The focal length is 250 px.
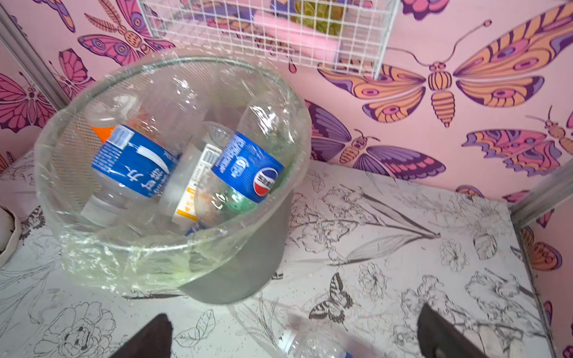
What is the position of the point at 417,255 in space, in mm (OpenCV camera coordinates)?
(258, 140, 483)

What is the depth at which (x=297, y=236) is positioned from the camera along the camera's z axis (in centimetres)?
50.3

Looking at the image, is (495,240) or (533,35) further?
(495,240)

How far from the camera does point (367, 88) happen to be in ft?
1.532

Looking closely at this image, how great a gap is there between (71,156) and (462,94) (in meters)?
0.553

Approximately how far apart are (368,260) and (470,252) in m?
0.211

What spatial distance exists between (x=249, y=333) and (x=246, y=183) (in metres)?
0.293

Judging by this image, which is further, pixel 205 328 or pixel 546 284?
pixel 546 284

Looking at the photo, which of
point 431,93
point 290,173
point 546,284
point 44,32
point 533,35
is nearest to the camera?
point 290,173

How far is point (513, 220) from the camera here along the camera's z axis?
1.822 ft

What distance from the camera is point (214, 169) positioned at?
0.751 ft

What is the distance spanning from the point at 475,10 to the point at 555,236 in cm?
44.6

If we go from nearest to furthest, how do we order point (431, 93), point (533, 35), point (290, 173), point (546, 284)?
1. point (290, 173)
2. point (533, 35)
3. point (431, 93)
4. point (546, 284)

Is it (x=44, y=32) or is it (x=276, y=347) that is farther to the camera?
(x=44, y=32)

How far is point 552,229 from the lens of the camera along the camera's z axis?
1.607 ft

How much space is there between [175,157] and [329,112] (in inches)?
13.55

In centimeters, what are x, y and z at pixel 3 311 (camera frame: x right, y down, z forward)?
(-45.6, 20.1, 42.0)

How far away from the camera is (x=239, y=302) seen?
1.407ft

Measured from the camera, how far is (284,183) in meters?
0.227

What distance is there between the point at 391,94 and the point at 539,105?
0.233 meters

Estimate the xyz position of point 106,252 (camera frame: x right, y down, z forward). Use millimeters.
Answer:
(-133, 51, 190)

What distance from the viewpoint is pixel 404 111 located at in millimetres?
478

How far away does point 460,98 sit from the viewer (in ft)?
1.411
